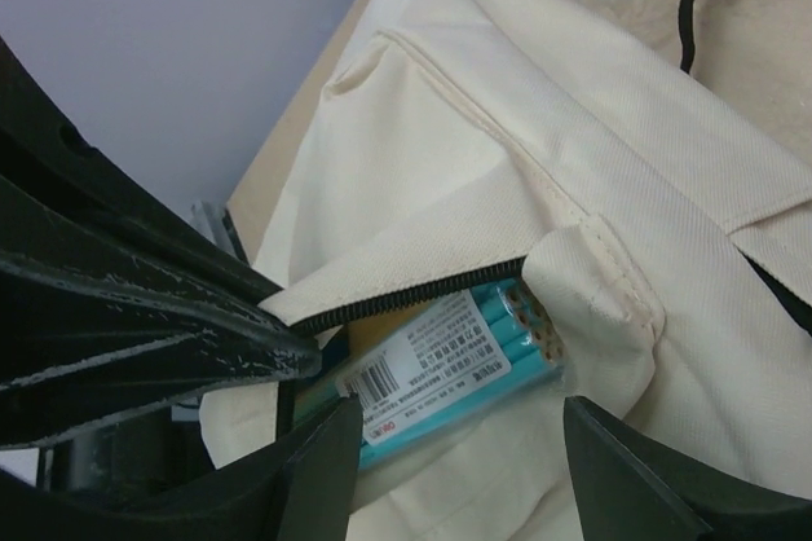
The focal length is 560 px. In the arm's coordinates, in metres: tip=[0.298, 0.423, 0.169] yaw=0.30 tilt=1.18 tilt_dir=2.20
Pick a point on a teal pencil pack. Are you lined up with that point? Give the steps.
Teal pencil pack: at (458, 366)
Spot straight below the gripper: (536, 411)
Error right in the picture ~ -0.022 m
Error up in the picture ~ 0.014 m
Picture right, in the arm's axes = (cos(yaw), sin(yaw)) = (cos(0.30), sin(0.30)) = (0.955, 0.296)
Picture up, in the arm's axes = (-sin(yaw), cos(yaw)) = (-0.296, 0.955)
Move = error right * picture right + error up * picture up = -0.022 * (0.955, 0.296) + 0.014 * (-0.296, 0.955) = (-0.025, 0.007) m
Target = tip + move = (0.298, 0.423) + (-0.025, 0.007) = (0.273, 0.430) m
Distance to move = sqrt((-0.025)**2 + 0.007**2) = 0.026 m
Lined up (within 0.02 m)? 0.026 >= 0.02, so no
